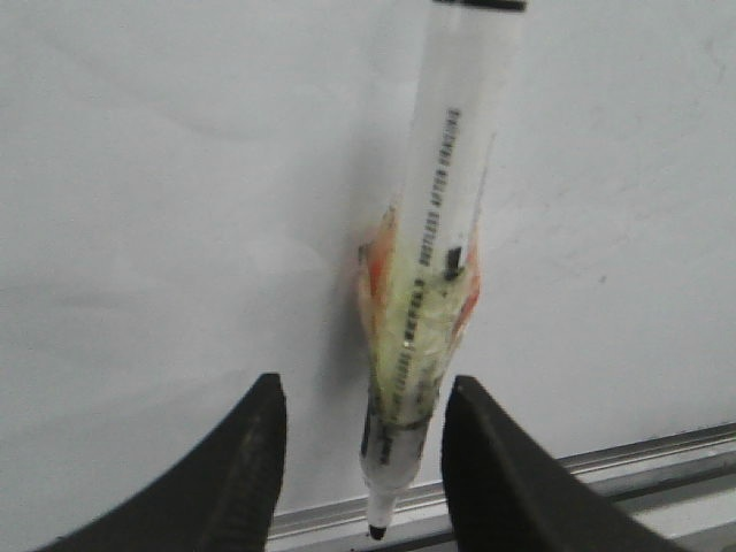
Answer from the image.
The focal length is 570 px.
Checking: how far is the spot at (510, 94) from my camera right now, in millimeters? Maybe 128 mm.
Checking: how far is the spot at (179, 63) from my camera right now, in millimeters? Maybe 109 mm.
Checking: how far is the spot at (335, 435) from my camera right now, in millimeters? Maybe 164 mm.
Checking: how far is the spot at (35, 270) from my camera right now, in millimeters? Maybe 121 mm.
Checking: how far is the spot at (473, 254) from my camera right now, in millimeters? Maybe 137 mm.
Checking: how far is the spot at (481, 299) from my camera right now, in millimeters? Maybe 153 mm.
